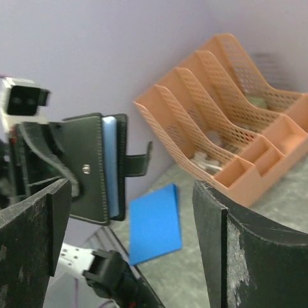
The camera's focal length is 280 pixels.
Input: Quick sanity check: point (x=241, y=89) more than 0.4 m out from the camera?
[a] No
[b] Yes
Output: b
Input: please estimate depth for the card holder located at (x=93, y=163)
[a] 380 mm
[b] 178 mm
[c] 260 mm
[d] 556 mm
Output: c
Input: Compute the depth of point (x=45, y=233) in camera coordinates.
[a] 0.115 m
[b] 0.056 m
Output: a
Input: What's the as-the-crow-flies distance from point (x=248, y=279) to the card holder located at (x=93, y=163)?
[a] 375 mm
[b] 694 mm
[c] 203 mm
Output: c
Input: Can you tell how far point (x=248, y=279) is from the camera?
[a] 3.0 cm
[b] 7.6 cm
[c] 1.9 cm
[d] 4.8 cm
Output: b
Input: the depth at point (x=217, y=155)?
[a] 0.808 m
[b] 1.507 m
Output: a
